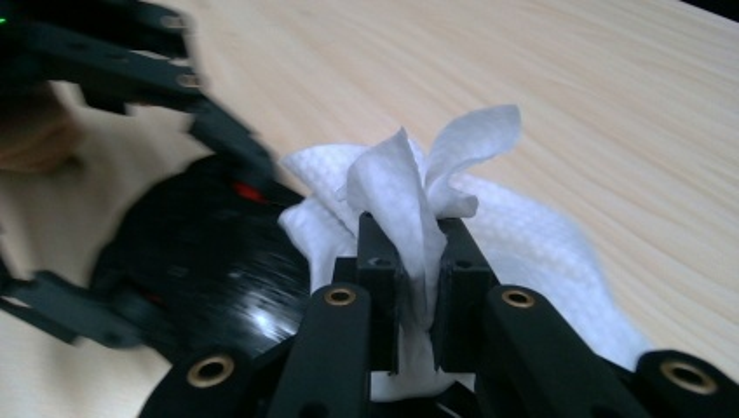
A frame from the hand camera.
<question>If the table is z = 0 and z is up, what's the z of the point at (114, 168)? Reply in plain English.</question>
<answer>The point at (114, 168) is 0.0 cm above the table.</answer>
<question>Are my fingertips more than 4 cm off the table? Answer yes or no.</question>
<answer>yes</answer>
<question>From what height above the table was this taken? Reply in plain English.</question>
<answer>The camera is 14.4 cm above the table.</answer>
